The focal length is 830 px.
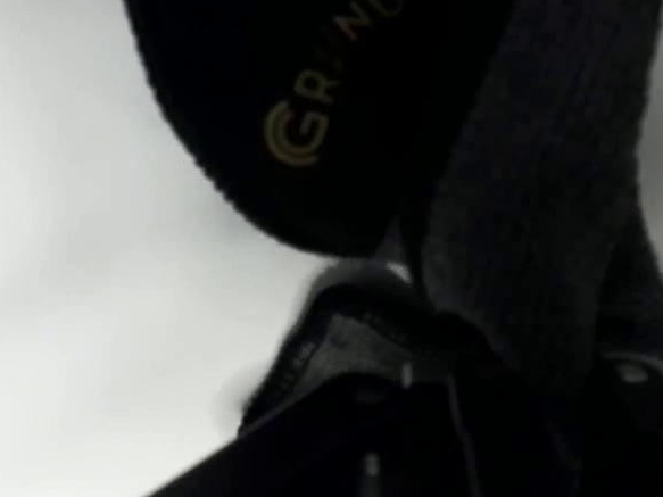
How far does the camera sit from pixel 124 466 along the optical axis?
0.651ft

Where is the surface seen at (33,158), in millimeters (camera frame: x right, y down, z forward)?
(-60, -18, 168)

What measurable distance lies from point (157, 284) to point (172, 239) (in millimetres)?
11

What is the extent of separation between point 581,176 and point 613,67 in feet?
0.053

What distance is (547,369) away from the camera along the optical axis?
0.128 m

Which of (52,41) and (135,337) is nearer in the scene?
(52,41)

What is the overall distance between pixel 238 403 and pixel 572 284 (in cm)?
9.3

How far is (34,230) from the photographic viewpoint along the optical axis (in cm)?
17.5

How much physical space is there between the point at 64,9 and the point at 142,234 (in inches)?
1.84

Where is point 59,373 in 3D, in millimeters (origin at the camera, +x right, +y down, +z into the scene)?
(-61, 28, 188)

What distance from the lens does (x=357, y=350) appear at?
16.8 centimetres

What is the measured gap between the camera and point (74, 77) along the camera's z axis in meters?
0.162

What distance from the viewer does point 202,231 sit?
0.574 ft

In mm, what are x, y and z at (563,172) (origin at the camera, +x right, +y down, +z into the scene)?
(34, -11, 122)

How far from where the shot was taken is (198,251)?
177mm

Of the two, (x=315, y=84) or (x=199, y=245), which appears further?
(x=199, y=245)

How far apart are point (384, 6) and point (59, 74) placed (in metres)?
0.065

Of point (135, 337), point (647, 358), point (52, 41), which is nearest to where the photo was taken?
point (647, 358)

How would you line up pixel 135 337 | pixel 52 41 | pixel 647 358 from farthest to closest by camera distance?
pixel 135 337, pixel 52 41, pixel 647 358

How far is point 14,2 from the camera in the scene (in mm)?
157

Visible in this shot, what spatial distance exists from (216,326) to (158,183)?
0.035 metres

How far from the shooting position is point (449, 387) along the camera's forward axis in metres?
0.126
